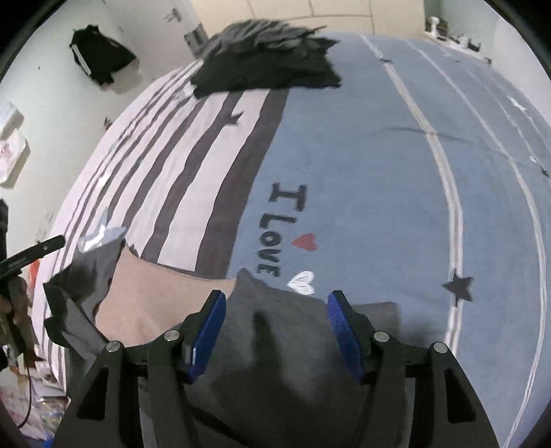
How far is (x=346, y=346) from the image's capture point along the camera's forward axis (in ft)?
0.259

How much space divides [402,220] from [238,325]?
7.00 inches

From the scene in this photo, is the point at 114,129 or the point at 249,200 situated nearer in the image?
the point at 249,200

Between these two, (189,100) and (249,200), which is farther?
(189,100)

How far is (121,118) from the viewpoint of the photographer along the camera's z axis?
2.270 ft

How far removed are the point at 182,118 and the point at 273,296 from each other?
0.454m

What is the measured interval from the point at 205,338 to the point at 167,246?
0.191 meters

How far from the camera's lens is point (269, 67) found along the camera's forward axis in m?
0.321

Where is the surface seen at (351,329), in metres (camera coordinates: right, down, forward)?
(0.032, 0.038, 0.078)

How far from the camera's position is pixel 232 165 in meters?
0.262

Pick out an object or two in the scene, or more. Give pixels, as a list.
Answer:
- black garment (100, 59)

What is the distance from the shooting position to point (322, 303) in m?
0.161

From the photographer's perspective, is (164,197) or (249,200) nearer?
(249,200)

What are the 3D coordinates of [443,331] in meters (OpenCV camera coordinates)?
(0.149, 0.081, 0.130)

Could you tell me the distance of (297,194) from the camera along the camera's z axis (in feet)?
0.715

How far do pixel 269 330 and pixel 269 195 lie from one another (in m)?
0.136

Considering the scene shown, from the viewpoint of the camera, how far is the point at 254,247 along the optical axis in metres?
0.203

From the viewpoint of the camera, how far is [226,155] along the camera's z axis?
10.95 inches
